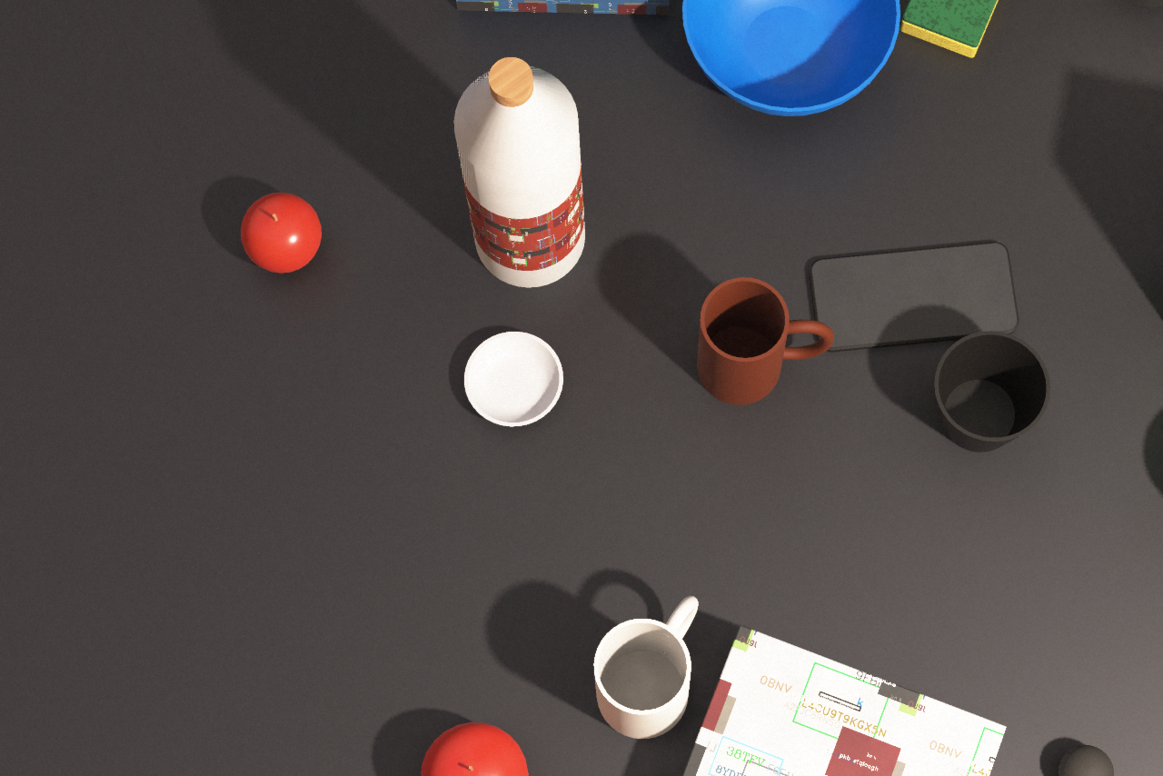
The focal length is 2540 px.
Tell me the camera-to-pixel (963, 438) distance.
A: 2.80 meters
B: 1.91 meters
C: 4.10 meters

B

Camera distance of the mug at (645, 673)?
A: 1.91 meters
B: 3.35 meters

A

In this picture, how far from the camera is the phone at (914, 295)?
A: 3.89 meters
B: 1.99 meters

B

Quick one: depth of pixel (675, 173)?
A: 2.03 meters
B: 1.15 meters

A

